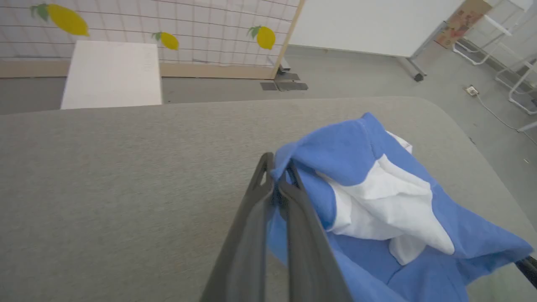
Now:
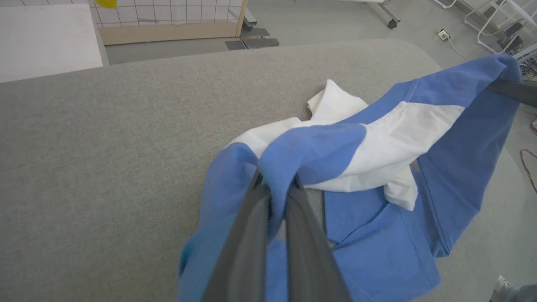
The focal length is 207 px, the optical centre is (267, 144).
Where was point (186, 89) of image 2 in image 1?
[230, 130]
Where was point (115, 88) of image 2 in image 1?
[179, 124]
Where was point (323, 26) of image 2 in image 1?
[350, 75]
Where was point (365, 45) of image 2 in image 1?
[385, 102]
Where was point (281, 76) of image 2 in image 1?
[306, 126]
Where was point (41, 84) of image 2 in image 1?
[128, 115]
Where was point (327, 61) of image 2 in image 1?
[348, 115]
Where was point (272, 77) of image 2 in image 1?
[299, 126]
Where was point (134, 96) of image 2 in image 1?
[192, 132]
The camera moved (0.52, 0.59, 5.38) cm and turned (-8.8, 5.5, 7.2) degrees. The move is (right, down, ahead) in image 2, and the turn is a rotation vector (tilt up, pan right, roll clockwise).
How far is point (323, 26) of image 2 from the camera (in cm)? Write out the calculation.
Same point in image 1: (350, 75)
Lens distortion: small
Corrected for the turn = (350, 75) rotated by (8.8, -5.5, -7.2) degrees = (321, 31)
Disparity in y = 31 - 26 = 5 px, too small to triangulate
Depth ≈ 119.3 cm
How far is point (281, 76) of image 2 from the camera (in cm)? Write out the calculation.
Same point in image 1: (306, 126)
Lens distortion: small
Corrected for the turn = (306, 126) rotated by (8.8, -5.5, -7.2) degrees = (282, 90)
Disparity in y = 90 - 76 = 14 px
Pixels from centre = 90 - 144 = -54 px
Depth = (focal length * move down - pixels from centre * move ahead) / disparity = (207 * 0.59 - (-54) * 5.38) / 14 = (122.13 - (-290.52)) / 14 = 412.65 / 14 = 29.5 cm
